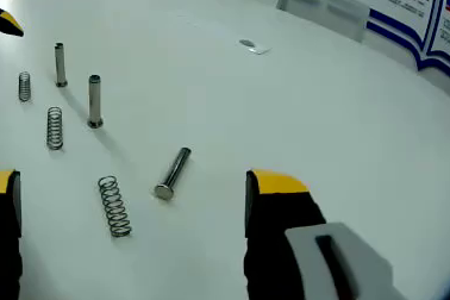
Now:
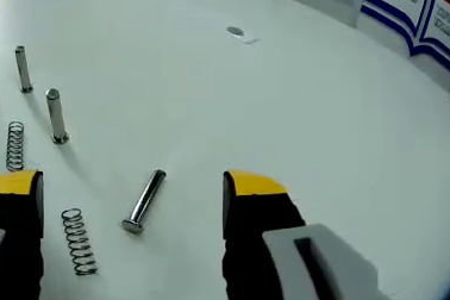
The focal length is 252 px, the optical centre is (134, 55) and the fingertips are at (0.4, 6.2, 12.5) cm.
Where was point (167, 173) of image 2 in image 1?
[191, 152]
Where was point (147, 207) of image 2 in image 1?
[177, 174]
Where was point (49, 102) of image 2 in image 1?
[90, 87]
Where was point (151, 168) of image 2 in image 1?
[178, 147]
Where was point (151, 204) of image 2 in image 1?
[180, 172]
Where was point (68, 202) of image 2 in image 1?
[103, 173]
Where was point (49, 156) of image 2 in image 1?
[84, 138]
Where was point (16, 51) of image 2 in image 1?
[55, 47]
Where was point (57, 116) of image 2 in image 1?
[96, 99]
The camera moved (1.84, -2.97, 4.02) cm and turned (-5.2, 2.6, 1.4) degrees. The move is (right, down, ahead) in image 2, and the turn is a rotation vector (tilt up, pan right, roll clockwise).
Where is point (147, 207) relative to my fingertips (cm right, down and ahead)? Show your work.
Match in image 1: (177, 174)
Lens distortion: too large to triangulate
Estimated depth ≈ 16.5 cm
Right of the camera ≈ 1.0 cm
Down from the camera ≈ 11.5 cm
Offset = (right, down, depth) - fingertips = (1.0, 11.5, 16.5) - (0.4, 6.2, 12.5) = (0.6, 5.3, 4.0) cm
Is that point where the fingertips would close? no
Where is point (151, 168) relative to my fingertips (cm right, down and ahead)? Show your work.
Match in image 1: (178, 147)
Lens distortion: small
Corrected for the turn = (178, 147) rotated by (5.2, -2.6, -1.4) degrees = (167, 120)
Parallax in y = 120 - 168 = -48 px
Pixels from centre = 120 - 55 = 65 px
Depth = (focal length × move down - pixels from centre × move ahead) / parallax = (252 × (-2.97) - 65 × 4.02) / (-48) = (-748.44 - 261.3) / (-48) = -1009.74 / (-48) = 21.0 cm
Right of the camera ≈ 1.6 cm
Down from the camera ≈ 10.1 cm
Offset = (right, down, depth) - fingertips = (1.6, 10.1, 21.0) - (0.4, 6.2, 12.5) = (1.2, 3.9, 8.5) cm
Is that point where the fingertips would close? no
